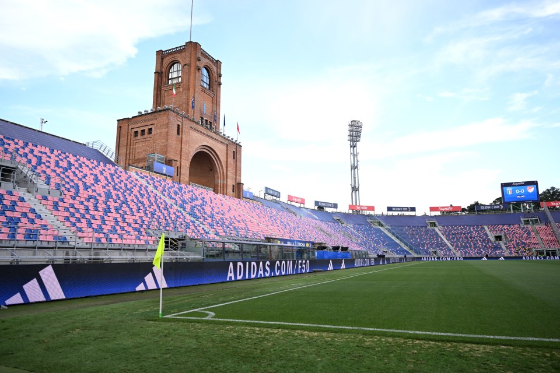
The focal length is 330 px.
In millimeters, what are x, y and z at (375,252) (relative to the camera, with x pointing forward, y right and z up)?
(61750, 17809, -12179)

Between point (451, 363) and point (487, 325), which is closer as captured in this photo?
point (451, 363)

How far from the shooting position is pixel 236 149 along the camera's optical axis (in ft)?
156

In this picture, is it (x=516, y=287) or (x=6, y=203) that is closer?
(x=516, y=287)

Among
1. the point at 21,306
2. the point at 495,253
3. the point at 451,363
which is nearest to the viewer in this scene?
the point at 451,363

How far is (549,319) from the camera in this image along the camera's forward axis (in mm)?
6516

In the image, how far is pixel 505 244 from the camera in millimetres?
64562

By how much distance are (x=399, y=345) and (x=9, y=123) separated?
30.1 meters

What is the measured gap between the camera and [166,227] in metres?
24.4

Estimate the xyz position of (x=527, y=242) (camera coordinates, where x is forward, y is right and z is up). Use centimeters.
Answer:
(6325, 4696, -1070)

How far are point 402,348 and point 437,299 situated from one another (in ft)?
17.8

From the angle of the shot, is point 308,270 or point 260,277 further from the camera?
point 308,270

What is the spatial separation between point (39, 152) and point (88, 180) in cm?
334

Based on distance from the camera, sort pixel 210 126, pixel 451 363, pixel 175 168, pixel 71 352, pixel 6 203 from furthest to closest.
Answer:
pixel 210 126
pixel 175 168
pixel 6 203
pixel 71 352
pixel 451 363

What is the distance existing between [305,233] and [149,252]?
33328 mm

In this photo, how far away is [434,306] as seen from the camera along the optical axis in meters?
8.31

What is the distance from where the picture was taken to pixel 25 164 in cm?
2002

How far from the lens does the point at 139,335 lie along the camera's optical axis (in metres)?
6.04

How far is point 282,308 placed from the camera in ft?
28.2

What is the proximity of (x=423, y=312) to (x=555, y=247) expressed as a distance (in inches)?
2798

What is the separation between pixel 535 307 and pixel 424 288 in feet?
15.5

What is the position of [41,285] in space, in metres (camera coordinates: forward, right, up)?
(11.05, -7.92, -3.30)

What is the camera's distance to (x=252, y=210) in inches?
1721
